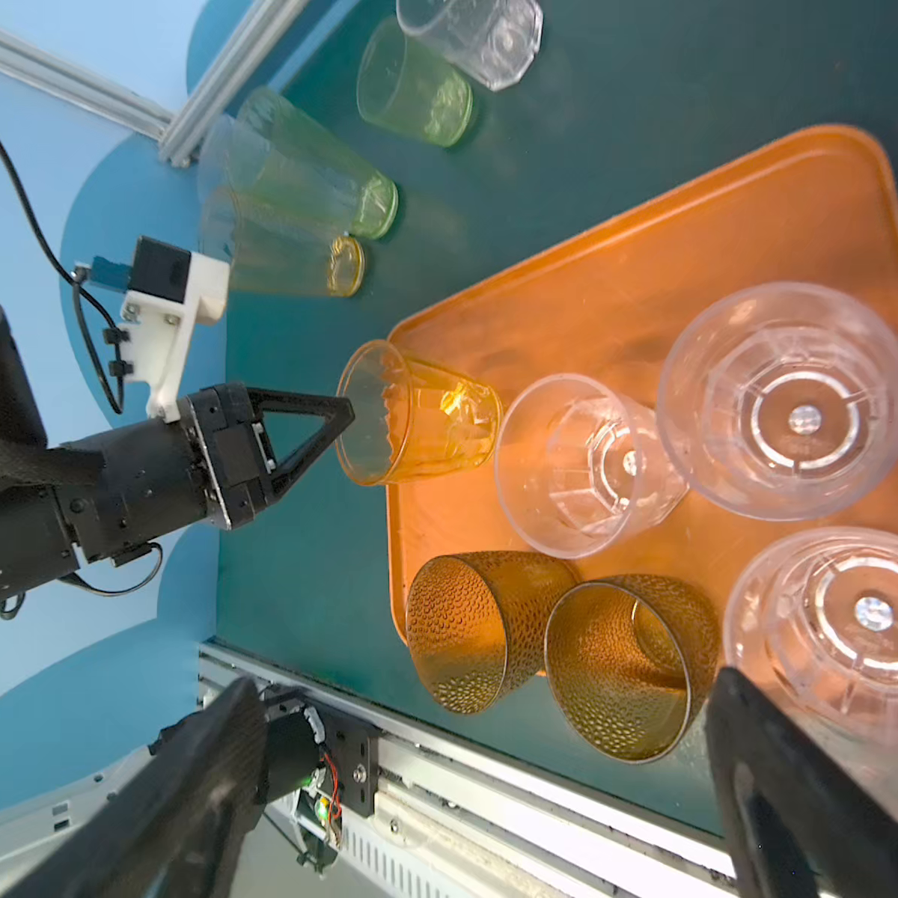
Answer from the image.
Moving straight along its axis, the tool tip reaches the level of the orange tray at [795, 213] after 0.223 metres.
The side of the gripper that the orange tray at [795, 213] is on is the right.
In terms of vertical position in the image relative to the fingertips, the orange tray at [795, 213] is further up.
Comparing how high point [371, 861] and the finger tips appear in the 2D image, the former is lower.
